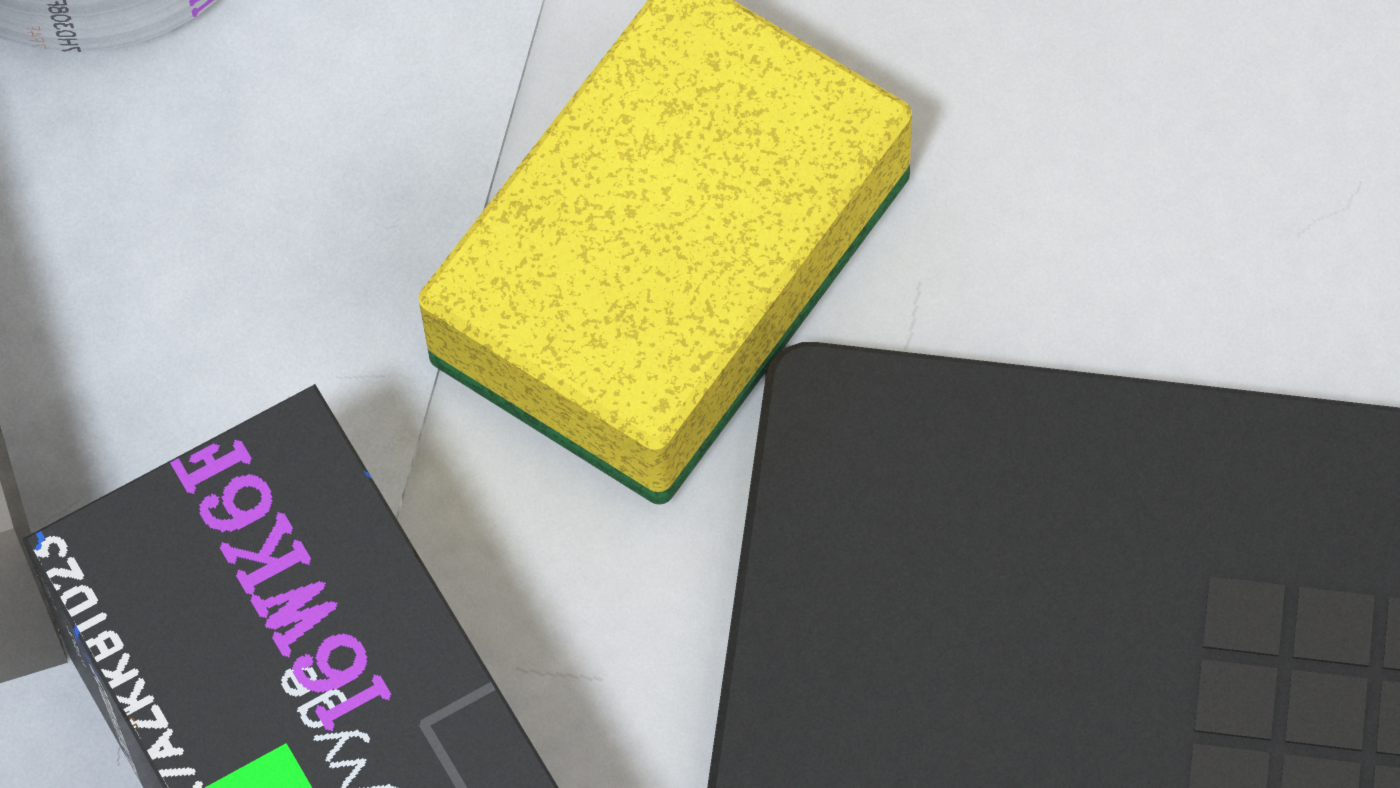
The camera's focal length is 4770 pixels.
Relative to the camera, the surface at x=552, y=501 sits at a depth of 104.0 cm.
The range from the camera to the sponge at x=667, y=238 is 102.6 cm.
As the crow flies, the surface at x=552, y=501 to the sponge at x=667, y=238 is 6.4 cm.
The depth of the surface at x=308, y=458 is 96.7 cm.
